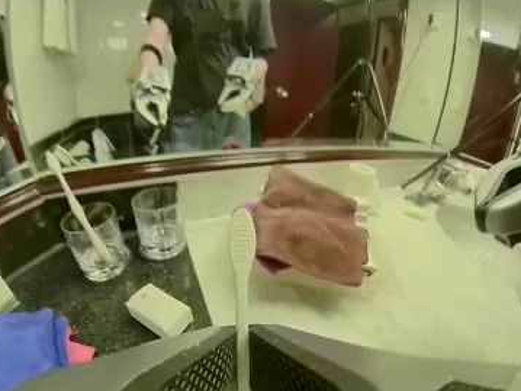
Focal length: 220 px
the white soap bar @ (150,307) z-depth (centimeters) = 23.0
Euclidean the toothbrush @ (52,162)–the cup @ (160,221) (centimeters) = 18.5
width of the cup @ (160,221) in scene (centimeters) = 6.5
the cup @ (160,221) span (centimeters) = 11.9
